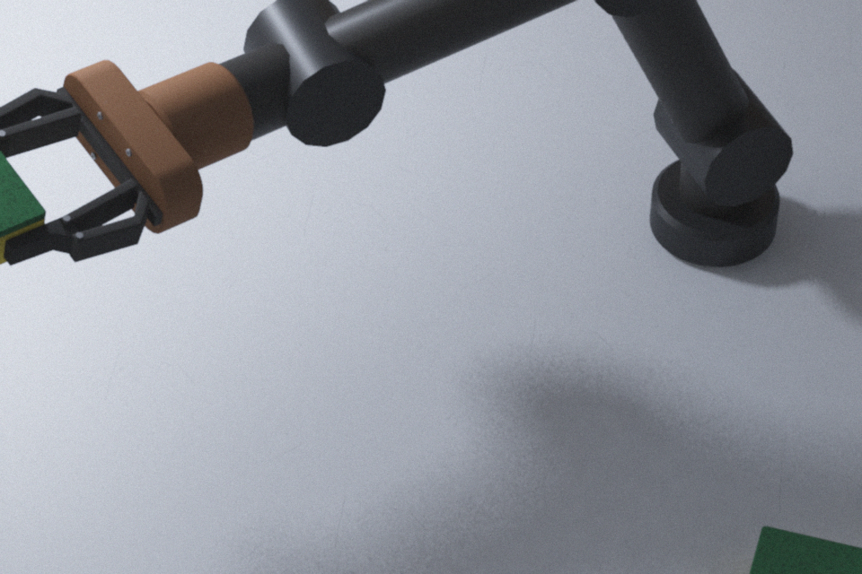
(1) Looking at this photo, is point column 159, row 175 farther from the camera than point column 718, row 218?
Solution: No.
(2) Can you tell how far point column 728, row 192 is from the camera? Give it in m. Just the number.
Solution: 1.78
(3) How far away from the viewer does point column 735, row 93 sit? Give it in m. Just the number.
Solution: 1.74
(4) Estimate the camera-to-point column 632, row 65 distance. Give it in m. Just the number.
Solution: 1.99
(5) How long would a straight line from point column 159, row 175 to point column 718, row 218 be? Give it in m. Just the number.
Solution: 0.46
